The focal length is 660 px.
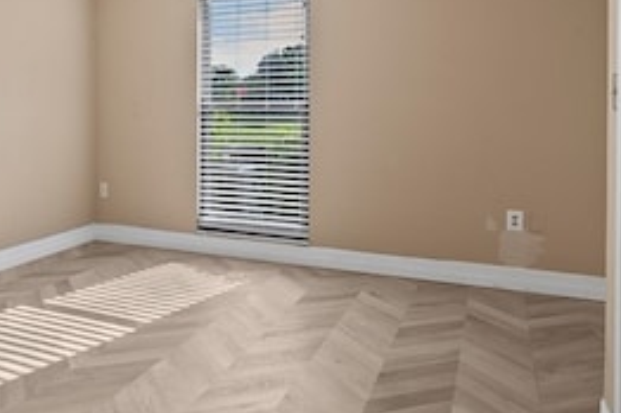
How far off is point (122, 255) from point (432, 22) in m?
2.80

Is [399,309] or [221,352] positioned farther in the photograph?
[399,309]

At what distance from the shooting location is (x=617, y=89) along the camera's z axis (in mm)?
2173

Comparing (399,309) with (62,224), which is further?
(62,224)

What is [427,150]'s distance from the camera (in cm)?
462

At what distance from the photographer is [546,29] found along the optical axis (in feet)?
14.0

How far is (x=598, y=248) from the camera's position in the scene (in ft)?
14.4

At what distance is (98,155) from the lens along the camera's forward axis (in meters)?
5.39

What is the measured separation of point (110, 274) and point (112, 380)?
1.75 meters

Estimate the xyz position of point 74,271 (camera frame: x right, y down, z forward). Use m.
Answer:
(-1.65, 0.45, 4.48)

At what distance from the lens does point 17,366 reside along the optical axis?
113 inches

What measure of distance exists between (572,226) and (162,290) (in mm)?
2520

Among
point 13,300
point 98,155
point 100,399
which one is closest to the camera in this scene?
point 100,399

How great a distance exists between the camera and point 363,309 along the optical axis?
13.0 feet

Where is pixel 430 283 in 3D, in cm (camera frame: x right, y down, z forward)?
(72, 46, 459)

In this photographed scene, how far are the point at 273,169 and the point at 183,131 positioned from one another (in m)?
0.80

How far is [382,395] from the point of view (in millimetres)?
2866

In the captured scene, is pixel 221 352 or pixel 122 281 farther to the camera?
pixel 122 281

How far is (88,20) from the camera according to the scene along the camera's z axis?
5115 millimetres

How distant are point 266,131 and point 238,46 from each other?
69cm

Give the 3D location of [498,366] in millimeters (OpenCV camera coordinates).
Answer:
(779, 669, 3233)

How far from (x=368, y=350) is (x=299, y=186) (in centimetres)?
183

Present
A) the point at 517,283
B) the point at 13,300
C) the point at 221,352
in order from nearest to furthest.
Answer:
the point at 221,352
the point at 13,300
the point at 517,283
